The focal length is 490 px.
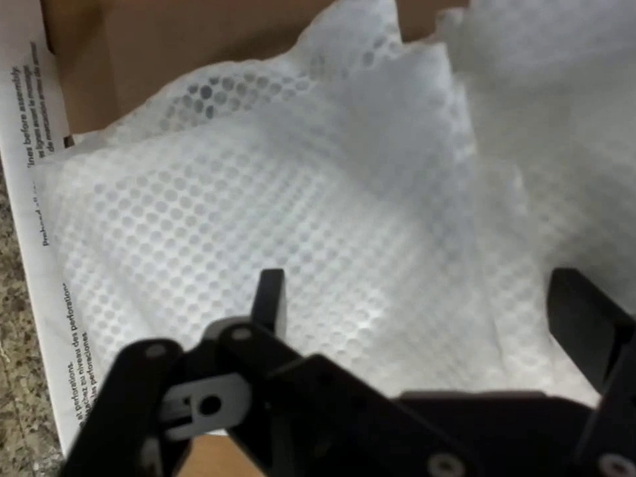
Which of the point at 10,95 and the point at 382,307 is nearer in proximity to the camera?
the point at 382,307

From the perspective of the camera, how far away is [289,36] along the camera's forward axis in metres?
0.21

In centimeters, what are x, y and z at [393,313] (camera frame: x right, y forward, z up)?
(2.8, 17.6, -2.7)

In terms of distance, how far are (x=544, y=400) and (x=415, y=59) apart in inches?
4.21

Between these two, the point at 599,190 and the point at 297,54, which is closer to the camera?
the point at 599,190

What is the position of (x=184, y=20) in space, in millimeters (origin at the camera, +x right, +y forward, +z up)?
(-61, 226, 101)

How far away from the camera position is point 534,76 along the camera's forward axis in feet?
0.49

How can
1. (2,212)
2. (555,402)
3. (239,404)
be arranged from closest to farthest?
1. (555,402)
2. (239,404)
3. (2,212)

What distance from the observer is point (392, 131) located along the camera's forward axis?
0.16m

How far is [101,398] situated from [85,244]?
135mm

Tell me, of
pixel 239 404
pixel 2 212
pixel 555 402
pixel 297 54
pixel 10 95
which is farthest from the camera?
pixel 2 212

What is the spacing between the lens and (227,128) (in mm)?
183

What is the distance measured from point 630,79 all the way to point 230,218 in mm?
140

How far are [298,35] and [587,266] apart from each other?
0.14 m

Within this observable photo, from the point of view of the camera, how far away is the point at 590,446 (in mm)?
72

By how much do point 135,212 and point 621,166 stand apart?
0.17m

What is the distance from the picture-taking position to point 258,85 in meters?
0.18

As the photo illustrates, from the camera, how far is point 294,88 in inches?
6.90

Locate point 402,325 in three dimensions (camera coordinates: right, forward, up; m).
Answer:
(0.031, 0.175, -0.032)

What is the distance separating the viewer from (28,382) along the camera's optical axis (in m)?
0.30

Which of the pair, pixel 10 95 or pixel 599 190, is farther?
pixel 10 95

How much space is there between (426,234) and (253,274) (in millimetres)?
71

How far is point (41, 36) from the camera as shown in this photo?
0.776 ft
